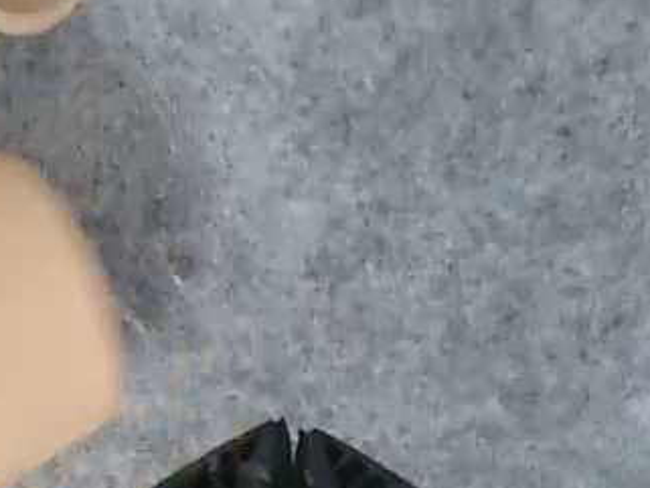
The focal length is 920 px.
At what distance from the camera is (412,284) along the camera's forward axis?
185 mm

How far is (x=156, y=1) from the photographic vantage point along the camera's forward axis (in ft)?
0.570

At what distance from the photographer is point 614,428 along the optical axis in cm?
19.2

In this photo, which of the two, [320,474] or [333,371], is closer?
[320,474]

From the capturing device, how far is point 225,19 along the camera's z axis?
17.4 centimetres

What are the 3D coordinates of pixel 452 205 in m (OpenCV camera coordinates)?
(0.025, -0.008, 0.182)

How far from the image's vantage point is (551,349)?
0.188 meters

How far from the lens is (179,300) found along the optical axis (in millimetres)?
186

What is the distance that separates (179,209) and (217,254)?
0.012m

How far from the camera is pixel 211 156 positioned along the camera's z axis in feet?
0.590

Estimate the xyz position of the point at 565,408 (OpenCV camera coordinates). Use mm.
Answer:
(50, 34, 190)

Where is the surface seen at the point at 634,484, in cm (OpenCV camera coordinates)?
(6.6, 5.1, 19.4)

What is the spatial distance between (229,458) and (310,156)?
0.074 meters

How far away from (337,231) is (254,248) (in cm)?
1.7

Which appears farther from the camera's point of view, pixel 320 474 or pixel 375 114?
pixel 375 114

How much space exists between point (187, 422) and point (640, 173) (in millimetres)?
104

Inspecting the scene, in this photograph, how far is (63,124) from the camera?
17.9cm

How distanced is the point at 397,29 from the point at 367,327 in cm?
5.8

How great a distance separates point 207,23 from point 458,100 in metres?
0.049

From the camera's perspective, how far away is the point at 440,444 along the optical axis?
19.2 centimetres
